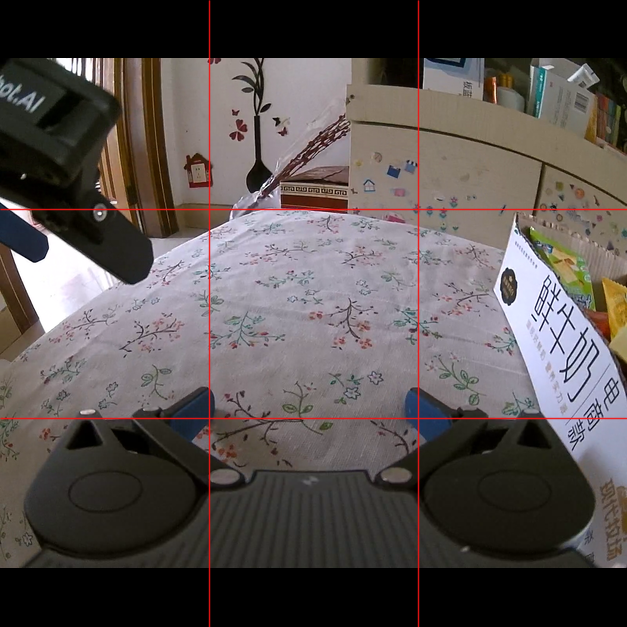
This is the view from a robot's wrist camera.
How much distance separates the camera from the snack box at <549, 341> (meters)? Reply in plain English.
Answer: 0.134 metres or so.
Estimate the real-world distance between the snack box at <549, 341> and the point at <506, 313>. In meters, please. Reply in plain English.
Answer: Straight line: 0.078 metres.
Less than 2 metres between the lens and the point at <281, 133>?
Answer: yes
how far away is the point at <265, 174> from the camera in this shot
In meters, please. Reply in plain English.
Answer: It's roughly 0.907 metres from the lens.
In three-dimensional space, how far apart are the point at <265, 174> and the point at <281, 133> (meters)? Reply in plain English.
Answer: Straight line: 0.162 metres.
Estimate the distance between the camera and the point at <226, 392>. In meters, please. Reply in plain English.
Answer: 0.153 metres, roughly.
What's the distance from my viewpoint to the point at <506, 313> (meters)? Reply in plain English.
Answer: Somewhere near 0.207 metres.
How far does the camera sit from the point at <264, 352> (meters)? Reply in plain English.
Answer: Its depth is about 0.179 metres.
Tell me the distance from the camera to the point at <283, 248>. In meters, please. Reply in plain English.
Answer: It's 0.306 metres away.
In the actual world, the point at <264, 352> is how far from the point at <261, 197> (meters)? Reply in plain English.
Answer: It comes to 0.710 metres.
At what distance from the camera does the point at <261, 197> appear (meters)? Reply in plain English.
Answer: 0.771 metres from the camera.
